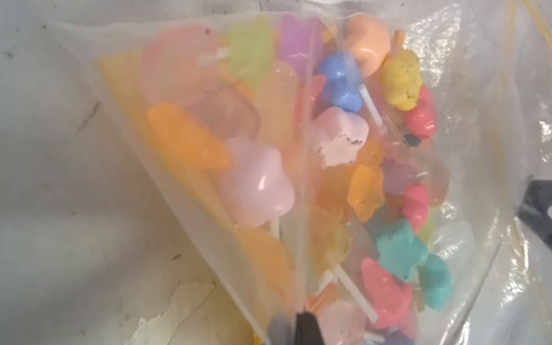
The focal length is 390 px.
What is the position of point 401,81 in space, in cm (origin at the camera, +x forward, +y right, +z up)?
(15.2, 5.1, 3.5)

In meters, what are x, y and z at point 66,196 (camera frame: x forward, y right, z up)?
(0.102, -0.052, -0.005)

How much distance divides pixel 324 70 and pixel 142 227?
0.075m

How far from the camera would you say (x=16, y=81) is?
0.091 metres

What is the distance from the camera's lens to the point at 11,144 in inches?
3.66

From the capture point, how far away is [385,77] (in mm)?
151

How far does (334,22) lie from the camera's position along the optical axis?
0.145 metres

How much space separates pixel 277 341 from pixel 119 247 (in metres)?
0.052

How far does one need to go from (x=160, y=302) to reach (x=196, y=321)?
15mm

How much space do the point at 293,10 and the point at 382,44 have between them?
39mm

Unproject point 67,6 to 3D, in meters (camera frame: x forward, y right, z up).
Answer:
(0.094, -0.051, 0.039)

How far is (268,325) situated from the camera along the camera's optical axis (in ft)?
0.302

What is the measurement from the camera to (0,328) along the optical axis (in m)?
0.099

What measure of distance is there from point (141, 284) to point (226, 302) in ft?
0.103

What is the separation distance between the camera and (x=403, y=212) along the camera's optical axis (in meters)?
0.157

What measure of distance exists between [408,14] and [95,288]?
0.163 meters

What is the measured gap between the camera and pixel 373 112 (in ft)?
0.485

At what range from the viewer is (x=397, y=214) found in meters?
0.155
